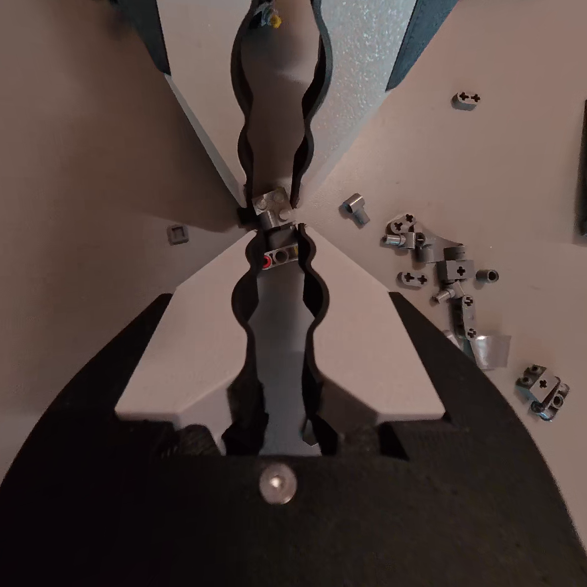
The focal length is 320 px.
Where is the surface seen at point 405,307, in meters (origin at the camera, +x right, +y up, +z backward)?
(0.031, -0.003, -0.092)

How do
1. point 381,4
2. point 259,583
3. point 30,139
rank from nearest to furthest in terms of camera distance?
point 259,583
point 381,4
point 30,139

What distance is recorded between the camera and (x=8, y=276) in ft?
0.438

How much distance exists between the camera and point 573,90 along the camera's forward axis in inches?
7.45

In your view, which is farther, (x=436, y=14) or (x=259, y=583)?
(x=436, y=14)

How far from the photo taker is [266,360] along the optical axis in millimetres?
157

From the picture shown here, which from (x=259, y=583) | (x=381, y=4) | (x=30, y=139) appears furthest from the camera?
(x=30, y=139)

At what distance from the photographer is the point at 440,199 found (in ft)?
0.570

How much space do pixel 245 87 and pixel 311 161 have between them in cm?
3.4

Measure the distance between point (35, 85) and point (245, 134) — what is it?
107 millimetres

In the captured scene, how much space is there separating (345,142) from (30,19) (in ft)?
0.515

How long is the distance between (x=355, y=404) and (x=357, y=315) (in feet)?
0.085

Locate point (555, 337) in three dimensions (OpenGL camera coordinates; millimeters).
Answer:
(147, -23, -190)

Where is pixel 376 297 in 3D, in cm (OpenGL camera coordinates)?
(2.4, 0.0, -9.4)

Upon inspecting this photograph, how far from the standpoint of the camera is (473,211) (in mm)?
178

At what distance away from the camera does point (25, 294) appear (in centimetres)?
13.5

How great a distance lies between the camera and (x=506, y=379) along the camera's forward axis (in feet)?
0.603

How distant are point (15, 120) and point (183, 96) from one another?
0.098 m

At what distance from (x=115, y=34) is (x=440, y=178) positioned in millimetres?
180

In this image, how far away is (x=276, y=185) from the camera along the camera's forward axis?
15.6 centimetres

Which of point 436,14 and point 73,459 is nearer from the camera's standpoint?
point 73,459

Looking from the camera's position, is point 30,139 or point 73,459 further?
point 30,139

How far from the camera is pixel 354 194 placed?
0.159 meters
